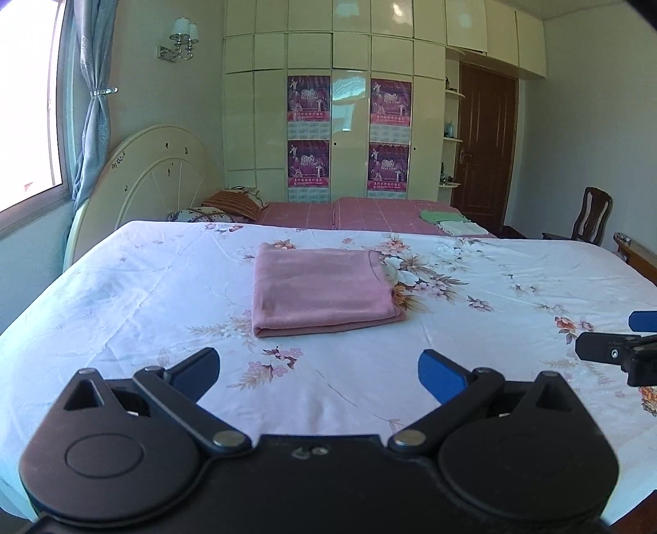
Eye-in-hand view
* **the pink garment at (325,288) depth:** 54.5 centimeters
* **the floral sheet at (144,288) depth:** 56.4 centimeters
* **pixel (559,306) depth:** 52.2 centimeters
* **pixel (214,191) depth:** 225.7 centimeters
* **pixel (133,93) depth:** 110.9 centimeters
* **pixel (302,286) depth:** 54.1 centimeters
